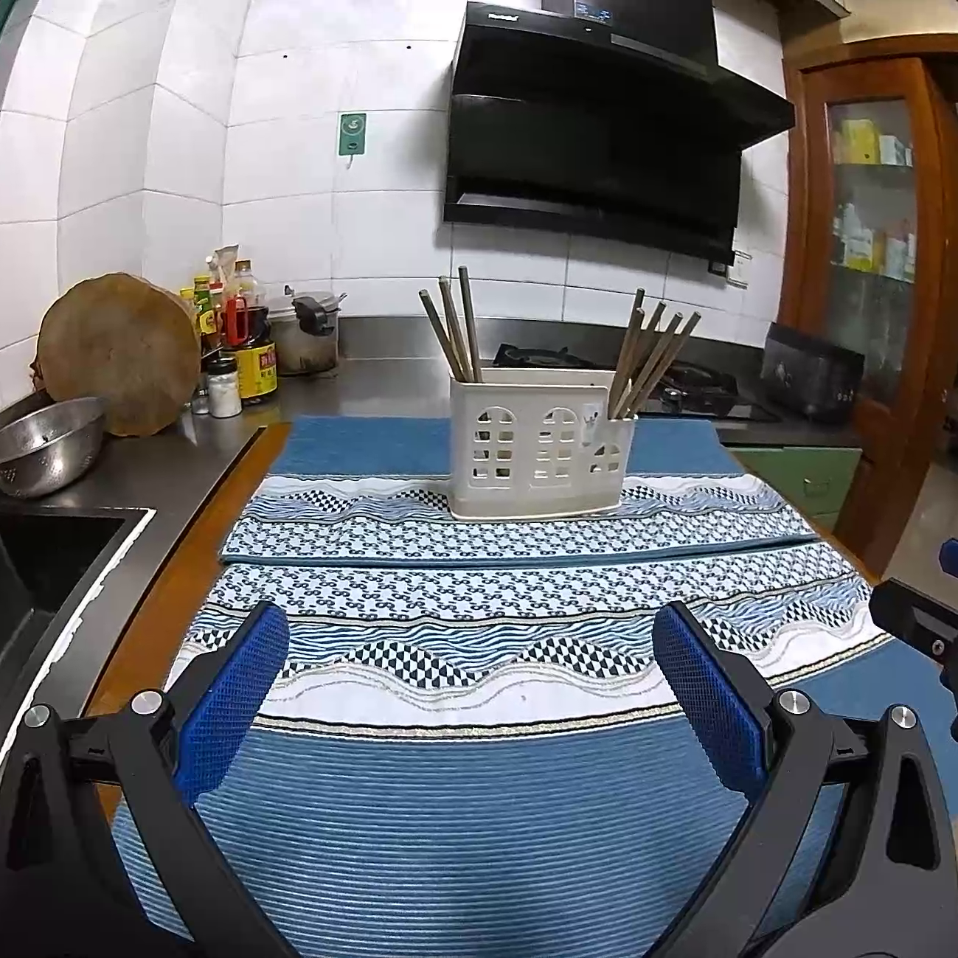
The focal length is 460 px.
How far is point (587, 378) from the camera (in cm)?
47.7
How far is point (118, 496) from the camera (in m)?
0.493
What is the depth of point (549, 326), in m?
1.231
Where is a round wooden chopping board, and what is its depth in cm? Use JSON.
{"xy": [119, 338], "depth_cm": 58.8}
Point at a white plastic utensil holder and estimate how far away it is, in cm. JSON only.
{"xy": [537, 450], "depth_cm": 43.8}
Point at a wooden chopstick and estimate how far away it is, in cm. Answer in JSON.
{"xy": [447, 347], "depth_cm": 38.1}
